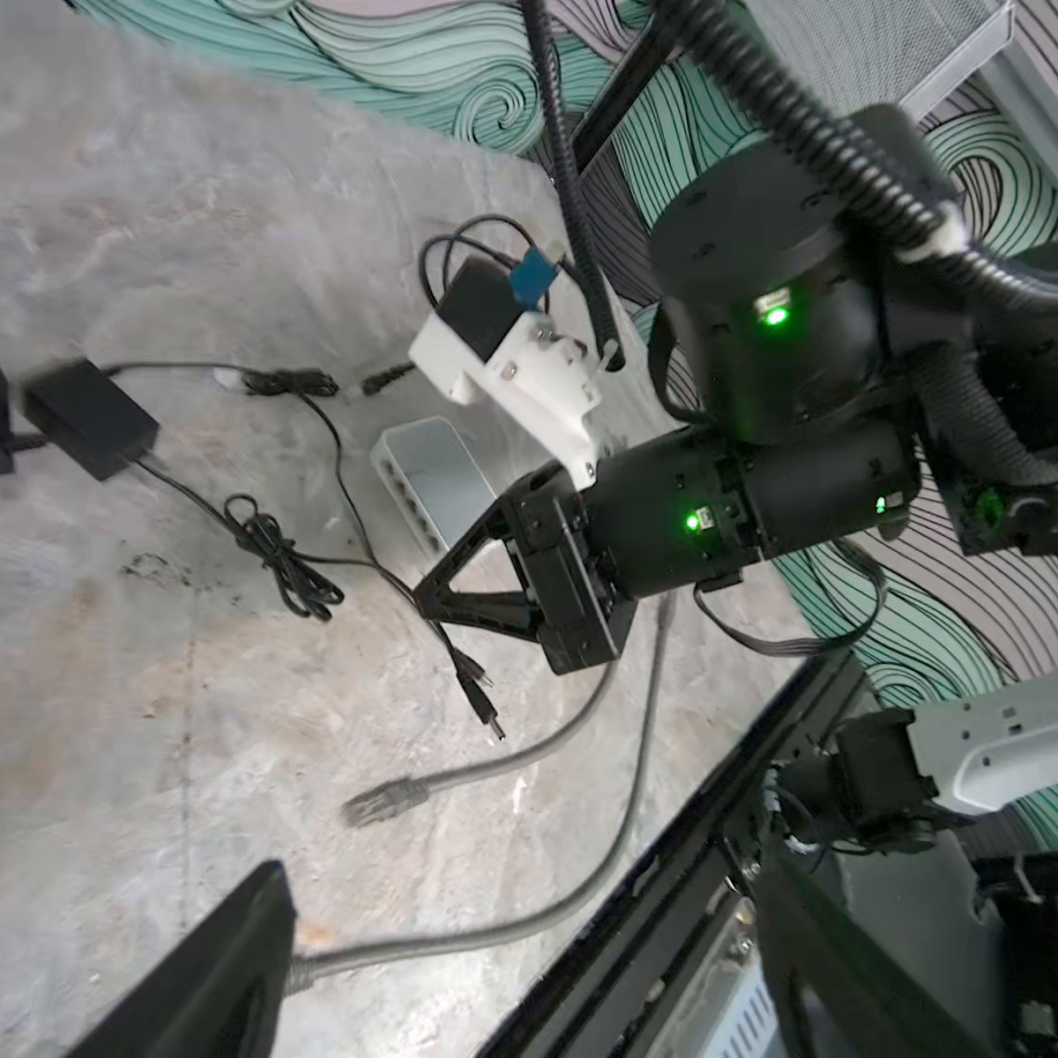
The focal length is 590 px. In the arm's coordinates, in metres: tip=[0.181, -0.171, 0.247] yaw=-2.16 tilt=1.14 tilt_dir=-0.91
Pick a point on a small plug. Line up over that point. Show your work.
Small plug: pixel (376, 806)
Spot straight below the gripper: (209, 939)
Offset right in the image ≈ 0.066 m
Offset up in the image ≈ 0.056 m
Image right, in the arm's axes = (cos(yaw), sin(yaw)) = (cos(-2.16), sin(-2.16)) = (-0.556, -0.831)
Image up, in the arm's axes = (-sin(yaw), cos(yaw)) = (0.831, -0.556)
Move = offset right × image right + offset up × image up = 0.066 × (-0.556, -0.831) + 0.056 × (0.831, -0.556) = (0.010, -0.086) m
Target = tip + move = (0.181, -0.171) + (0.010, -0.086) = (0.191, -0.257) m
Distance to move = √(0.010² + (-0.086)²) = 0.087 m
Lined up before moving (within 0.02 m)? 0.087 ≥ 0.02, so no
